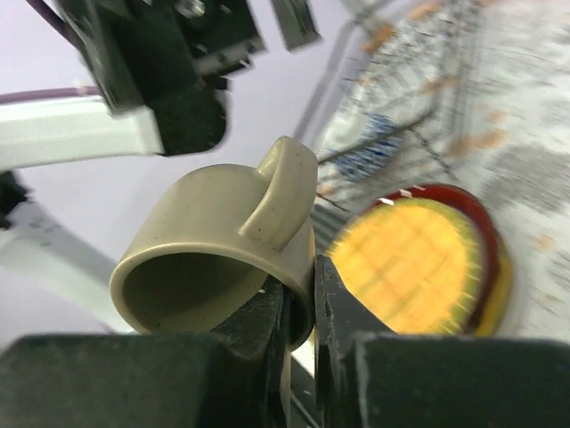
1. Which would the camera see as farther away: the surface at (121, 199) or the surface at (366, 263)? Tell me briefly.
The surface at (121, 199) lies farther out.
2. please estimate depth for the surface at (482, 139)
Tell me briefly.
It's about 0.455 m away.
3. Estimate how far from the lens the surface at (103, 305) is. Tell me briefly.
It's roughly 0.449 m from the lens.
4. The surface at (508, 286) is how far from the camera? Tell me briefly.
The depth is 0.292 m.
